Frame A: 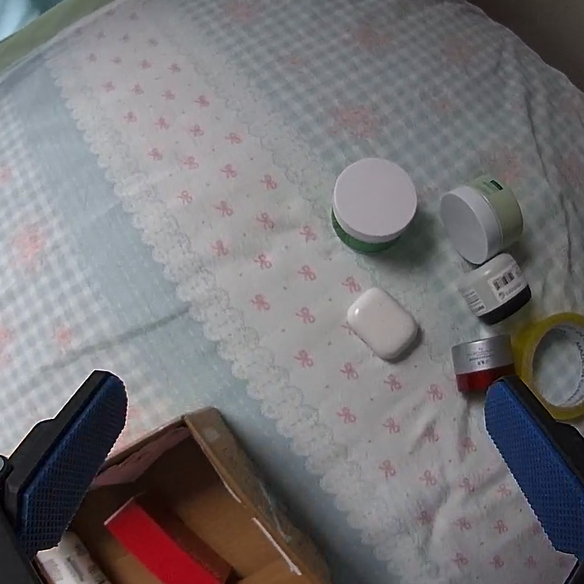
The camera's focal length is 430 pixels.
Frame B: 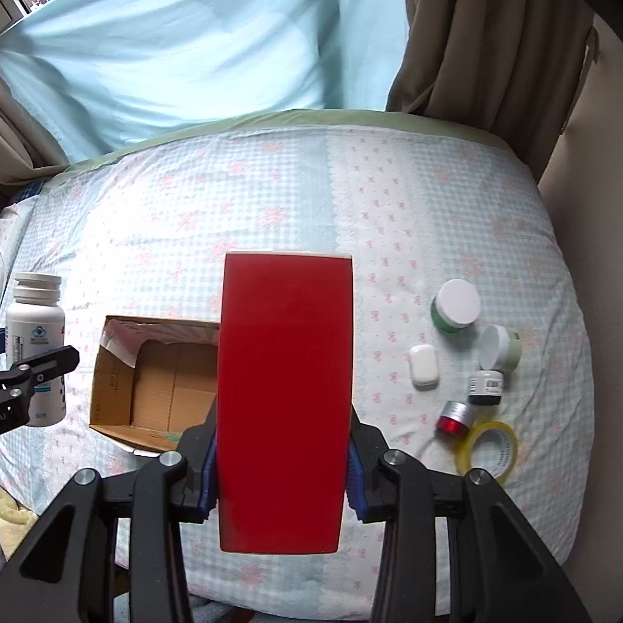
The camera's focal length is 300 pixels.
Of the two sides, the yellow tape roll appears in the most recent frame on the right.
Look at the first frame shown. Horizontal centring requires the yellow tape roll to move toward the left.
